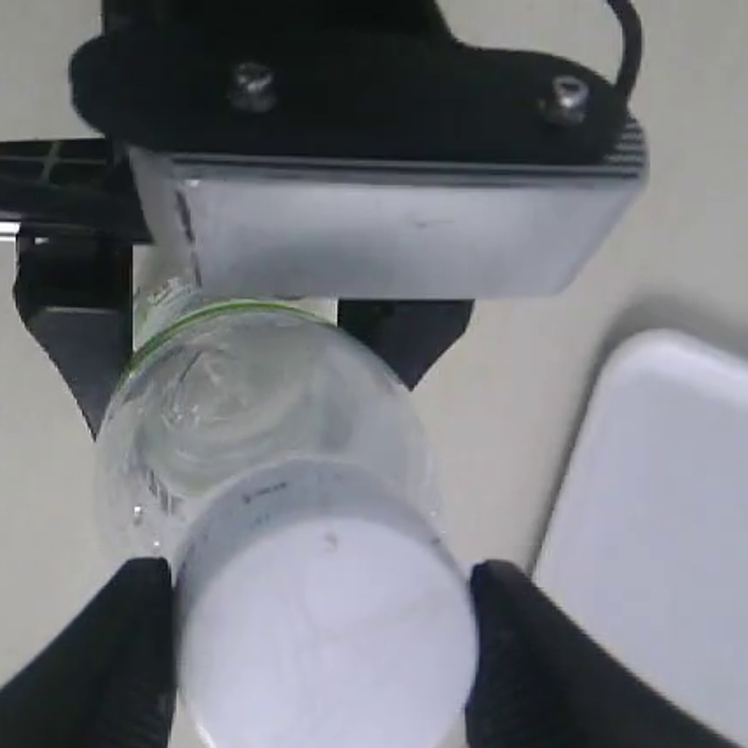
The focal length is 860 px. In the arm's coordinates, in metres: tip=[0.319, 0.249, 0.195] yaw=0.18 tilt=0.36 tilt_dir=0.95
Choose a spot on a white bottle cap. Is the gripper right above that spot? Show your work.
White bottle cap: at (327, 633)
Where the gripper would land: (323, 627)
Gap right in the picture ~ -0.003 m
Gap up in the picture ~ 0.004 m
Picture right, in the arm's axes = (cos(yaw), sin(yaw)) = (cos(0.18), sin(0.18)) = (0.984, 0.179)
Picture up, in the arm's axes = (-sin(yaw), cos(yaw)) = (-0.179, 0.984)
Move = gap right * picture right + gap up * picture up = -0.003 * (0.984, 0.179) + 0.004 * (-0.179, 0.984) = (-0.004, 0.003) m
Target = tip + move = (0.319, 0.249) + (-0.004, 0.003) = (0.315, 0.252) m
Length of the move = sqrt((-0.004)**2 + 0.003**2) = 0.005 m
Lined up (within 0.02 m)? 0.005 < 0.02, so yes
